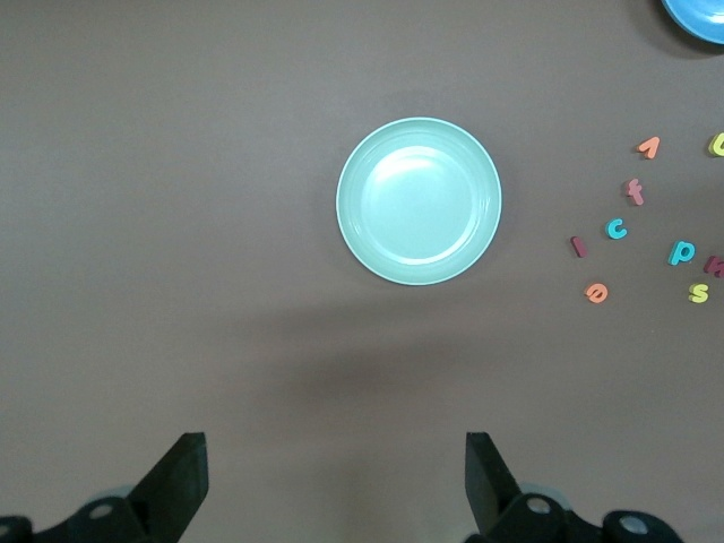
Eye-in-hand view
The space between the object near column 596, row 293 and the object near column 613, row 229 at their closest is 60 mm.
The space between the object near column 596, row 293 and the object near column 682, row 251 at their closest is 83 mm.
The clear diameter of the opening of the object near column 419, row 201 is 185 mm.
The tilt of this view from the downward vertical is 9 deg.
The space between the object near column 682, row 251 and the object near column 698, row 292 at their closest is 33 mm.
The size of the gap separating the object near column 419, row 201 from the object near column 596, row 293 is 149 mm.
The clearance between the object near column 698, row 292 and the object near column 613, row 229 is 116 mm.
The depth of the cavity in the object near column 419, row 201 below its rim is 19 mm.
